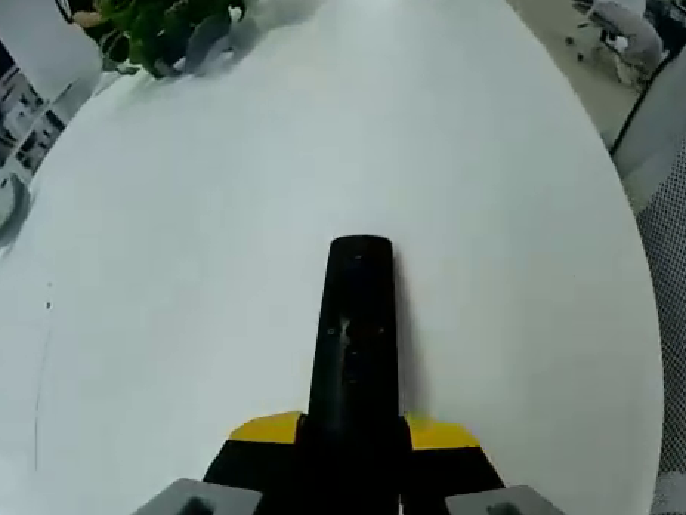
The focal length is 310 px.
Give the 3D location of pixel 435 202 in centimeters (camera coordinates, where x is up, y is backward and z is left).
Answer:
(3.8, -20.5, -6.3)

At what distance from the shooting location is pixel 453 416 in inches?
5.66

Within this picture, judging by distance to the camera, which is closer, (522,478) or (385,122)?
(522,478)

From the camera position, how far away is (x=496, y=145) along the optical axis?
21.7 cm

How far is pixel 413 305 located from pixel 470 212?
0.076 m

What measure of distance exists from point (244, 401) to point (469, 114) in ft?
0.927

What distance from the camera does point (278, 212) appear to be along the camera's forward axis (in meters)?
0.230

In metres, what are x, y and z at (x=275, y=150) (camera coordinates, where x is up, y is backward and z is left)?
(0.096, -0.264, 0.061)

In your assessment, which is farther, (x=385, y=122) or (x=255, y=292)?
(x=385, y=122)

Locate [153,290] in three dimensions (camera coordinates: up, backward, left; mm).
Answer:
(-27, -225, 159)

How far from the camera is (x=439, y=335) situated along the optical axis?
0.544ft

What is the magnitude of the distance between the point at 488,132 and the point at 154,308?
0.309 meters

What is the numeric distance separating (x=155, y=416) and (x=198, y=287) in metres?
0.104

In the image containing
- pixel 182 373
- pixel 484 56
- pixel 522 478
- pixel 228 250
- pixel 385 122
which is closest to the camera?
pixel 522 478

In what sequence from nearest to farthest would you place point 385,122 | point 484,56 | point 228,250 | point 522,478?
point 522,478 < point 228,250 < point 385,122 < point 484,56

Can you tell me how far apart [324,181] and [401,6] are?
0.410 m

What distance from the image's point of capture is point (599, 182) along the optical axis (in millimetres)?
181

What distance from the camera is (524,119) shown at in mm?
225

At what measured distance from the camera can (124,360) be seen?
7.95 inches

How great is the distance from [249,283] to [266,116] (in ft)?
0.612

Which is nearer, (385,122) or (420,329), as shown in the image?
(420,329)

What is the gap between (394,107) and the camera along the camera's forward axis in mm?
260

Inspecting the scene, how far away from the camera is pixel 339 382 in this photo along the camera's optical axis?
0.116 m
